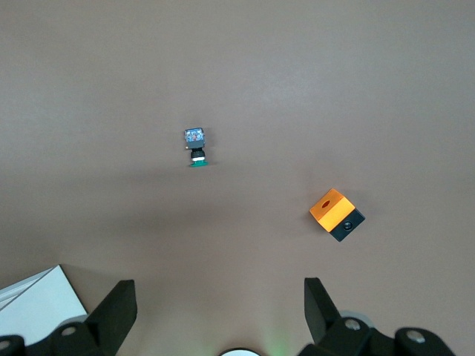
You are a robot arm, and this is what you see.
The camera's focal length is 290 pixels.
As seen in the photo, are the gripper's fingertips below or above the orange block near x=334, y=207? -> below
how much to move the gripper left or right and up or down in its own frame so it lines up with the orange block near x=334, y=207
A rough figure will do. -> right 20 cm; down 4 cm
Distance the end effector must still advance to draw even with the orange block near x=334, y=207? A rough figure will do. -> 39 cm
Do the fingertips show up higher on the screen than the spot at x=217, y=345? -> yes
